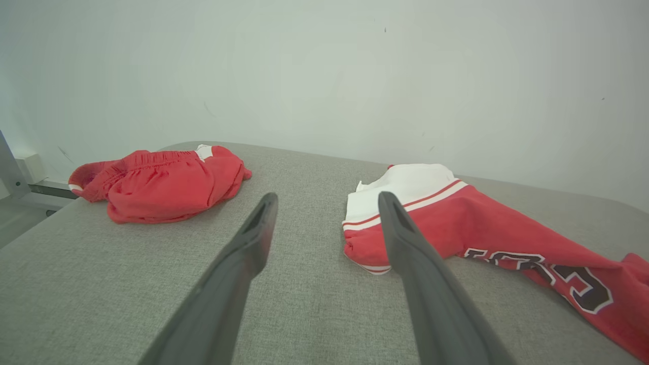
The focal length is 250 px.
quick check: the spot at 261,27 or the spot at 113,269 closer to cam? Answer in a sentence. I'd say the spot at 113,269.
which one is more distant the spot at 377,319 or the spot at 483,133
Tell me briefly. The spot at 483,133, by depth.
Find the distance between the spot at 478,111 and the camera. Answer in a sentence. The camera is 585 mm from the spot at 478,111.
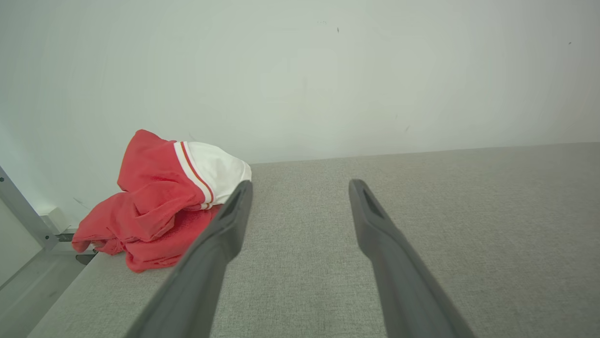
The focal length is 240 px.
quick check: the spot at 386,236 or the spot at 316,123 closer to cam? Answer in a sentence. I'd say the spot at 386,236.
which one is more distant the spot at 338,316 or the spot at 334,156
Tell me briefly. The spot at 334,156, by depth.
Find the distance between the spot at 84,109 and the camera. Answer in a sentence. The camera is 613 mm from the spot at 84,109.
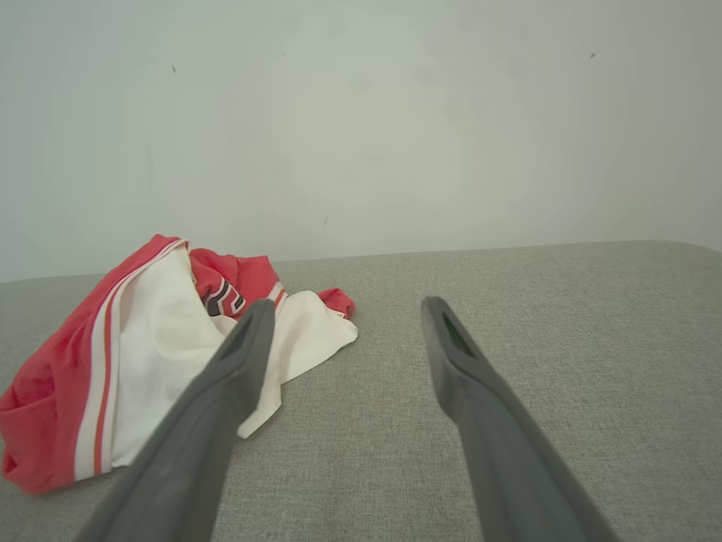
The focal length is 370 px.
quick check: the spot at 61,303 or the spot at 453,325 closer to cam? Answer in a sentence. I'd say the spot at 453,325.
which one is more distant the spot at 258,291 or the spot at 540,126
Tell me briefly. The spot at 540,126, by depth.
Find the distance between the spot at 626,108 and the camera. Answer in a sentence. The camera is 488 mm from the spot at 626,108.
